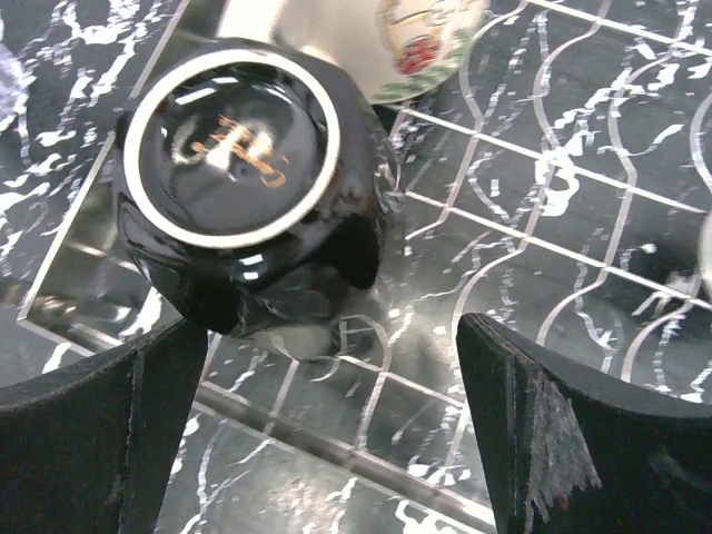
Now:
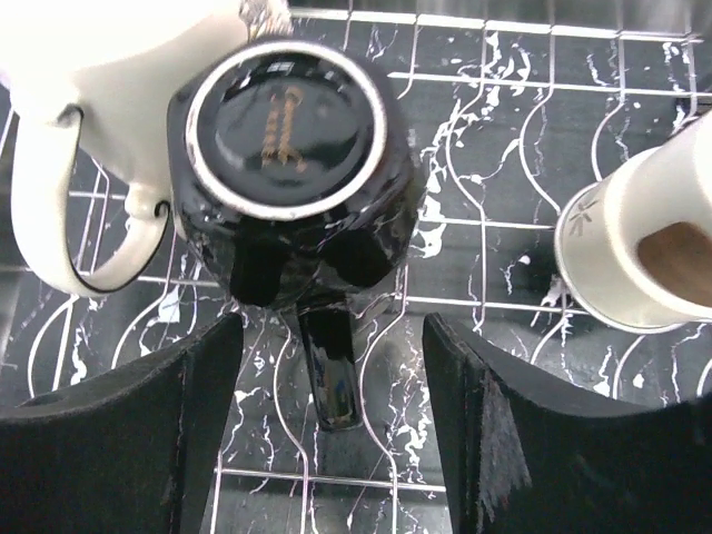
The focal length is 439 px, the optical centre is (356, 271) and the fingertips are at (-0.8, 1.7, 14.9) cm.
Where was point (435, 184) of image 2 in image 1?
[578, 146]
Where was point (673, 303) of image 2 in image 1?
out of view
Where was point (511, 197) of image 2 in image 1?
[653, 181]
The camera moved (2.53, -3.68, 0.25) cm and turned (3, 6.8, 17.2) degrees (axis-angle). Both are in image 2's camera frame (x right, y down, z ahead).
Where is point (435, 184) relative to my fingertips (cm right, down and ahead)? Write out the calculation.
Same point in image 1: (578, 146)
Lens distortion: small
With the camera's turn undone = (578, 146) rotated by (-3, -6.8, -17.2) degrees = (474, 127)
Parallax in y = 127 - 184 = -57 px
Pixels from centre = 127 - 271 = -144 px
Depth = (focal length × move down - pixels from centre × move ahead) / parallax = (439 × (-3.68) - (-144) × 0.25) / (-57) = (-1615.52 - (-36)) / (-57) = -1579.52 / (-57) = 27.7 cm
Right of the camera = (x - centre x) × depth / focal length = (435 - 356) × 27.7 / 439 = 5.0 cm
Down from the camera = (y - centre y) × depth / focal length = (184 - 271) × 27.7 / 439 = -5.5 cm
Offset = (right, down, depth) - fingertips = (5.0, -5.5, 27.7) - (-0.8, 1.7, 14.9) = (5.8, -7.2, 12.8) cm
Would closing now pinch that exact spot? no
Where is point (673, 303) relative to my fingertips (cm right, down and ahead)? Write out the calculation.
Same point in image 1: out of view, so can't triangulate
Estimated depth ≈ 16.1 cm
Right of the camera ≈ 11.8 cm
Down from the camera ≈ 1.2 cm
Offset = (right, down, depth) - fingertips = (11.8, 1.2, 16.1) - (-0.8, 1.7, 14.9) = (12.6, -0.5, 1.2) cm
Would closing now pinch that exact spot? no
